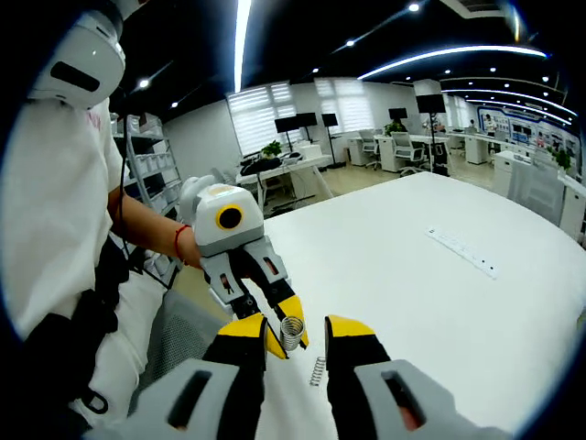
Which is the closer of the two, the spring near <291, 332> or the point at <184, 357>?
The spring near <291, 332>.
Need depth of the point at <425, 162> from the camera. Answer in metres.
3.148 metres.
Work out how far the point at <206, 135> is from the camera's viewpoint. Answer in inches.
153.0 inches.
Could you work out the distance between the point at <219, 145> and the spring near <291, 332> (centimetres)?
478.5 centimetres.
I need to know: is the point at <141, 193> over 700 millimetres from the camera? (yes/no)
Yes.
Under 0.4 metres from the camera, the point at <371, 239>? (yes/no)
No.
